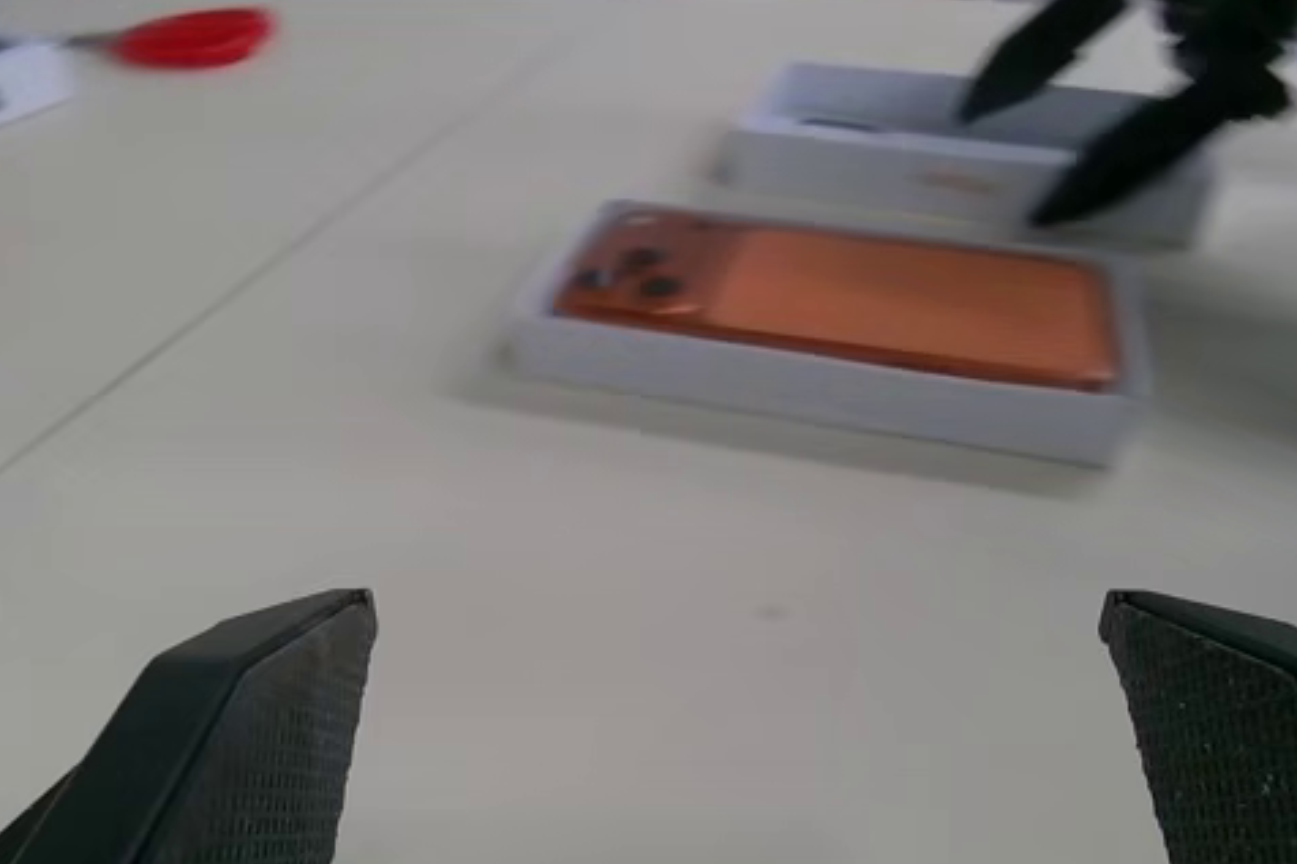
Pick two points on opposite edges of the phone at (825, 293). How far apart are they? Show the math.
Real span: about 15.9 cm
Endpoints: (569, 265), (1111, 326)
Span in pixels = sqrt((1111 - 569)^2 + (326 - 265)^2) = 545 px
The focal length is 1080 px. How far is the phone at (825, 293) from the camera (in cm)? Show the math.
Distance from the camera = focal length * real span / span in pixels = 1080 * 15.9 / 545 = 31.5 cm
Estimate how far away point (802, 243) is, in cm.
34.2
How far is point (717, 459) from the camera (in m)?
0.288
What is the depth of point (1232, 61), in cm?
33.8
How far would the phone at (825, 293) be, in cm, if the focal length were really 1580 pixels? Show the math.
Distance from the camera = focal length * real span / span in pixels = 1580 * 15.9 / 545 = 46.1 cm
